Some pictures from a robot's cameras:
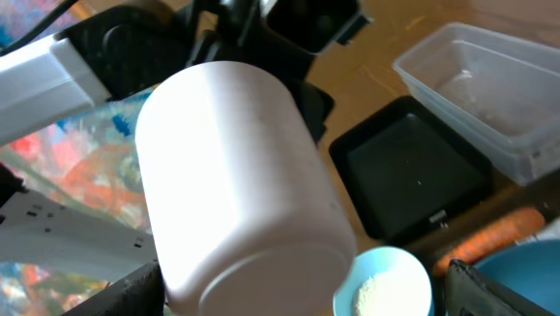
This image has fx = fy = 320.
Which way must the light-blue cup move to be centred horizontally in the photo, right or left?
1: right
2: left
2
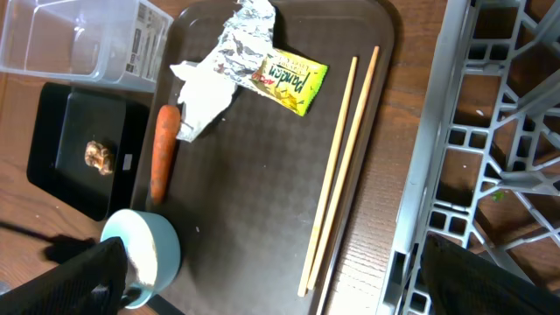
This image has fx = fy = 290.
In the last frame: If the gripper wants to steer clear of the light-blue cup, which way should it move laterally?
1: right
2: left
1
